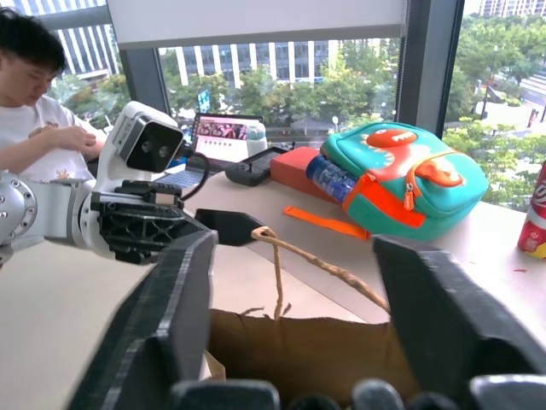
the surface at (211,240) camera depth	9.9 centimetres.
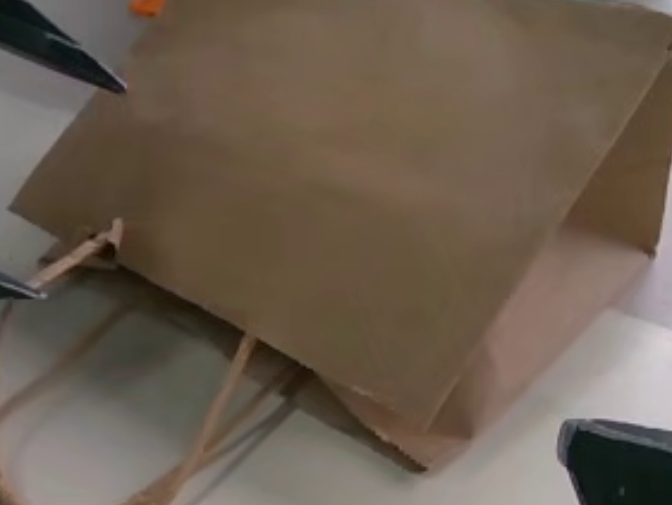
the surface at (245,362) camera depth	30.4 centimetres.
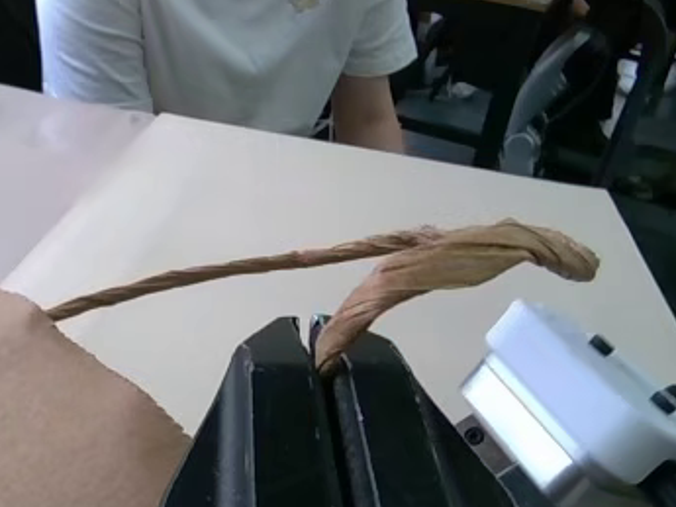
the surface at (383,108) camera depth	95.3 centimetres.
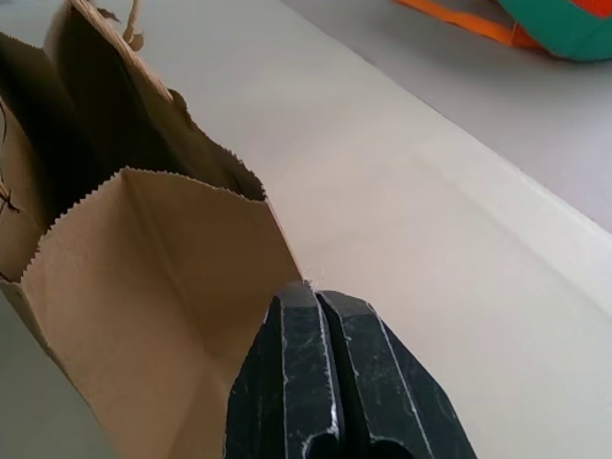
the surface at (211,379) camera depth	17.1 centimetres.
